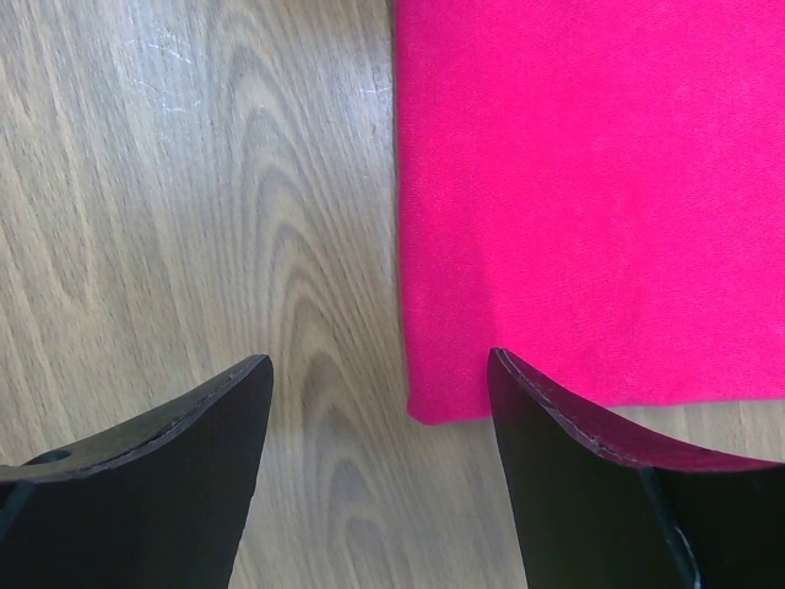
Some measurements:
**Question:** The distance from the gripper fingertips to the red fabric @ x=593, y=146 is what?
a: 4.0 in
b: 2.4 in
c: 6.8 in
**Answer:** a

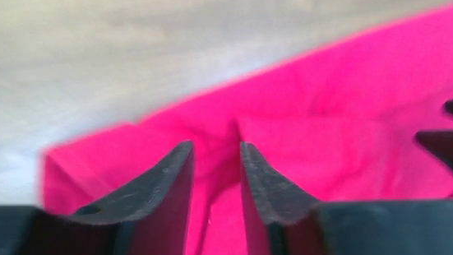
**Question:** The distance from the gripper fingertips to the red fabric @ x=334, y=116 is what?
a: 3.9 in
b: 16.3 in
c: 10.1 in
d: 6.3 in
**Answer:** d

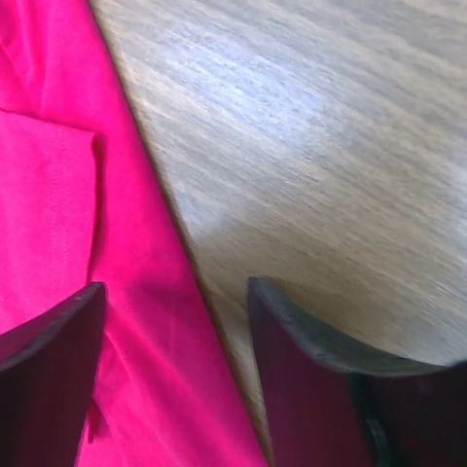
**Question:** The distance from the gripper fingertips to the red fabric @ x=18, y=194 is what?
a: 3.6 in
b: 1.2 in
c: 2.5 in
d: 1.7 in
**Answer:** a

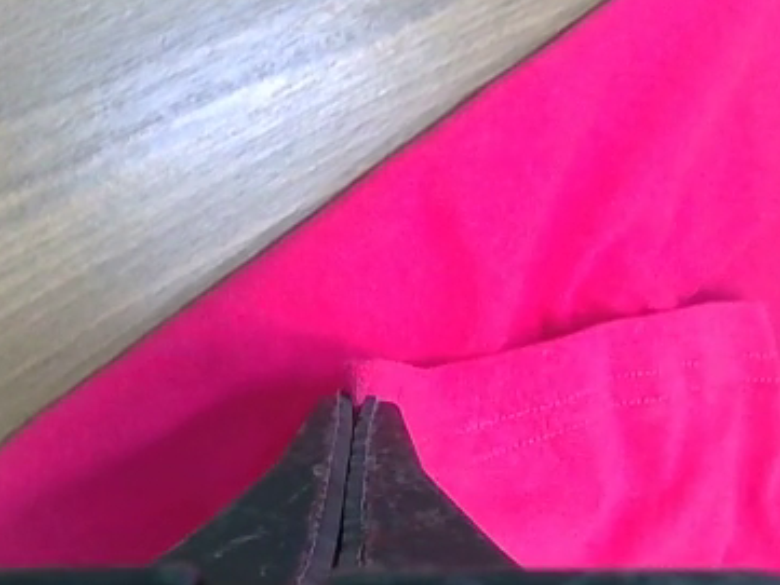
**Question:** The distance from the gripper fingertips to the red fabric @ x=716, y=296 is what?
a: 1.2 in
b: 0.6 in
c: 5.2 in
d: 2.5 in
**Answer:** c

